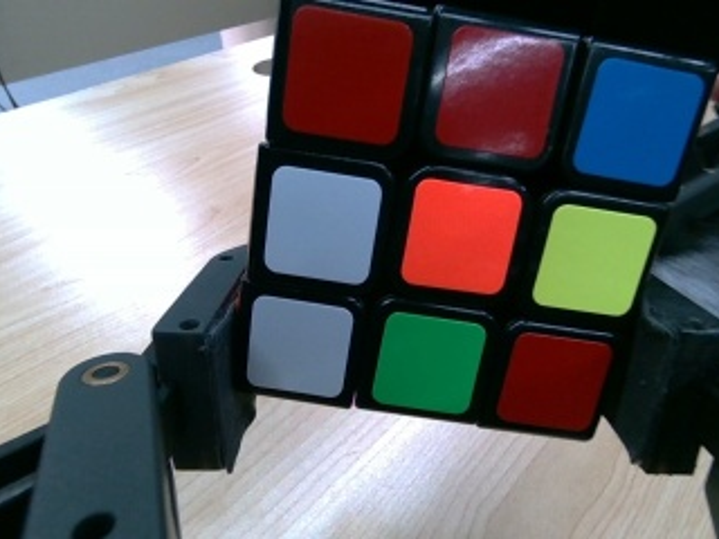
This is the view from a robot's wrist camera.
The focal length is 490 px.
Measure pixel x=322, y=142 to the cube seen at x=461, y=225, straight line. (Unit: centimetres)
Around 2.5 centimetres, point to point.
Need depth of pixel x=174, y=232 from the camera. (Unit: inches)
Maybe 10.6 inches.
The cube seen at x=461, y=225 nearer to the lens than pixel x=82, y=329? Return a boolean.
True
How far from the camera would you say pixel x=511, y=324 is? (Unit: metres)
Depth: 0.080 metres.
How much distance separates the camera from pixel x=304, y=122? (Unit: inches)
About 2.9 inches from the camera.
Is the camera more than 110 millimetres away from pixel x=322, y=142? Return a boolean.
False
